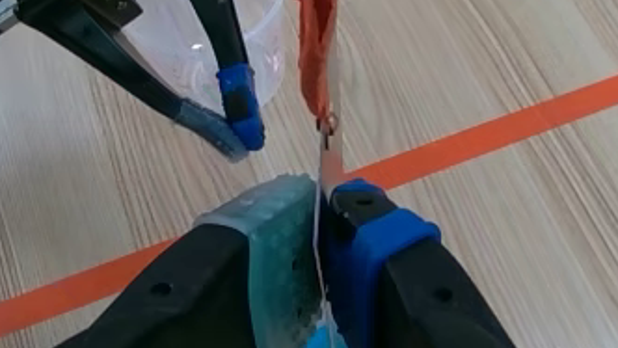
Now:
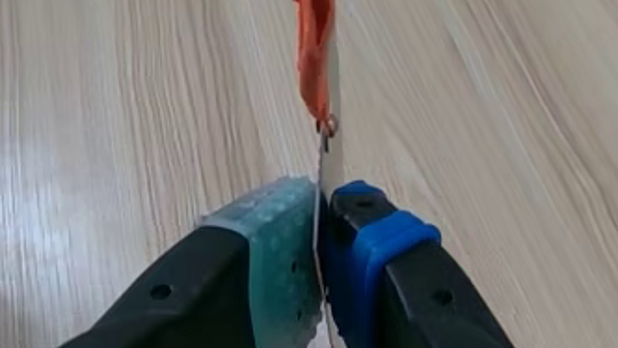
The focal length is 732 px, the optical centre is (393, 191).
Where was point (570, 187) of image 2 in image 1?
out of view
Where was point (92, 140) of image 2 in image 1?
out of view
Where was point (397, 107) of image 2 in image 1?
out of view
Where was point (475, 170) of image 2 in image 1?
out of view
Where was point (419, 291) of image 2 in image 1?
on the gripper
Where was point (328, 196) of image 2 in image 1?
on the gripper
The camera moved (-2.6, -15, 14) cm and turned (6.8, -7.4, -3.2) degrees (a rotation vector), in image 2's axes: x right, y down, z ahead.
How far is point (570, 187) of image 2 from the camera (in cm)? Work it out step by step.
Same point in image 1: out of view, so can't triangulate
Depth ≈ 43.3 cm
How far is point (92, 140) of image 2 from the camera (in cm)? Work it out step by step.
Same point in image 1: out of view, so can't triangulate
Depth ≈ 47.7 cm
